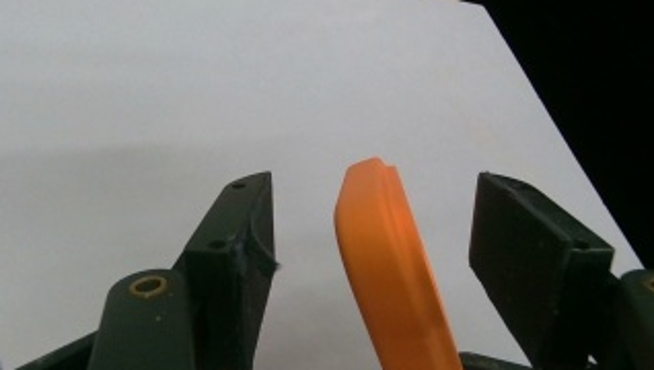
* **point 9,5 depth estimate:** 21.5 cm
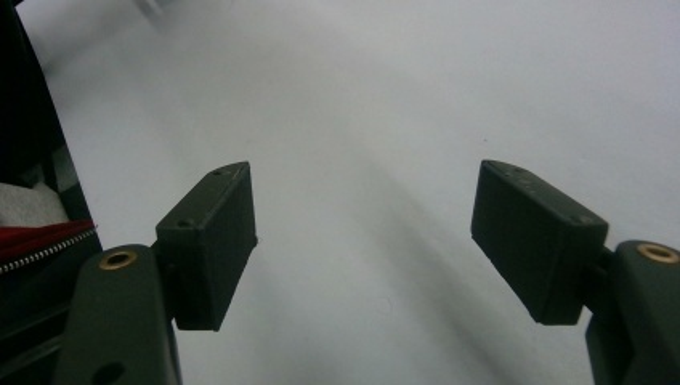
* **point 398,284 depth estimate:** 14.3 cm
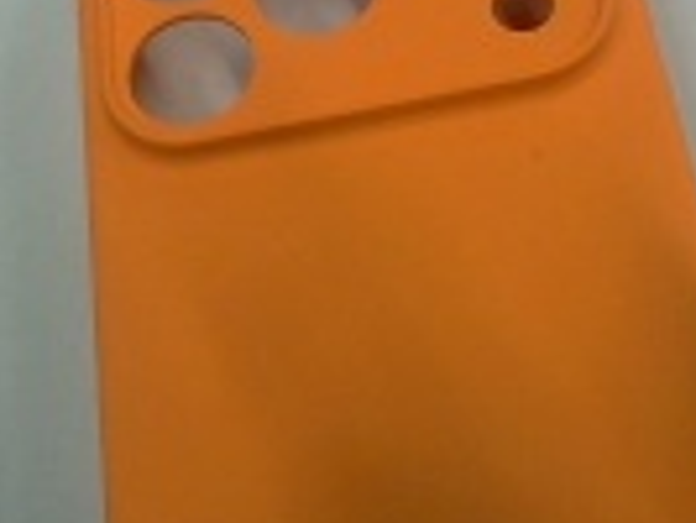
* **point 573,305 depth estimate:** 13.1 cm
